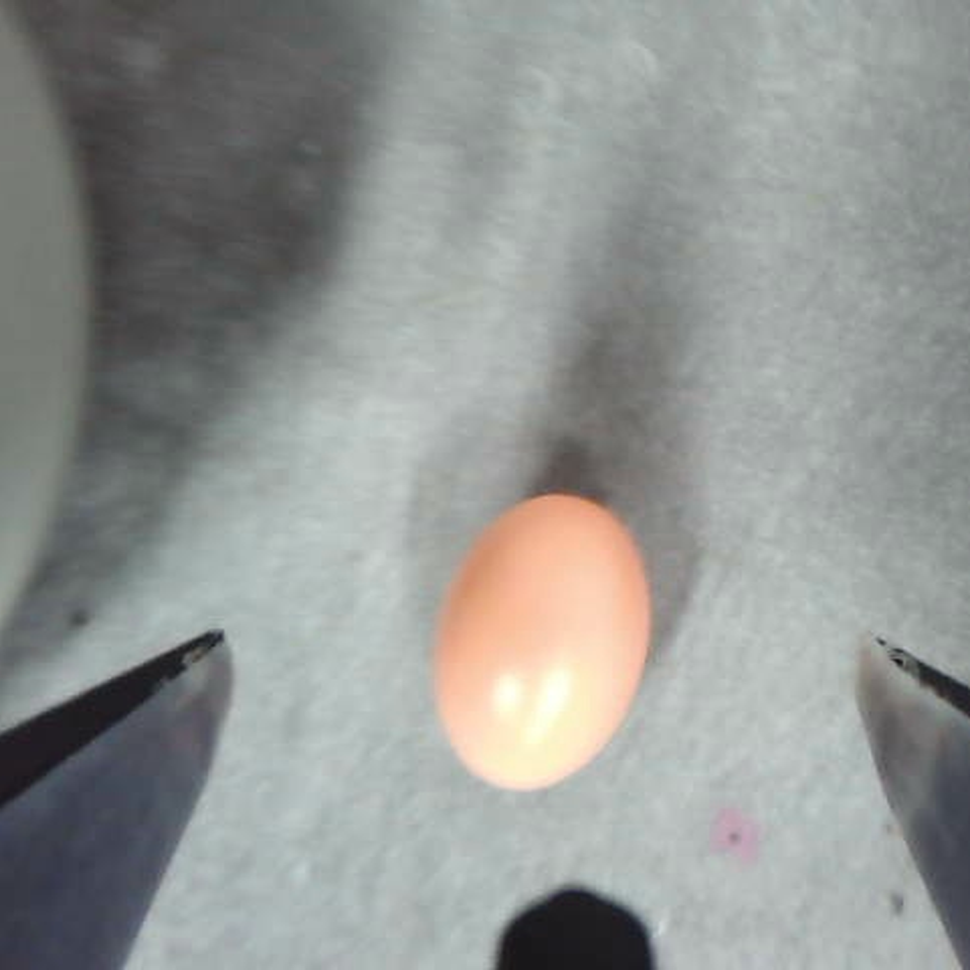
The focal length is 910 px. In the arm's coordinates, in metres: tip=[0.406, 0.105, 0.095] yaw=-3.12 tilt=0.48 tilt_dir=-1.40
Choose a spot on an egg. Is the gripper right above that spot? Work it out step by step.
Egg: pixel (544, 617)
Going straight down, the gripper lands at: (577, 640)
Gap right in the picture ≈ -0.007 m
Gap up in the picture ≈ 0.004 m
Picture right, in the arm's axes = (cos(yaw), sin(yaw)) = (cos(-3.12), sin(-3.12)) = (-1.000, -0.022)
Picture up, in the arm's axes = (-sin(yaw), cos(yaw)) = (0.022, -1.000)
Move = gap right · picture right + gap up · picture up = -0.007 · (-1.000, -0.022) + 0.004 · (0.022, -1.000) = (0.007, -0.004) m
New position = tip + move = (0.406, 0.105) + (0.007, -0.004) = (0.413, 0.101) m
Length of the move = √(0.007² + (-0.004)²) = 0.008 m
Lined up (within 0.02 m)? 0.008 < 0.02, so yes
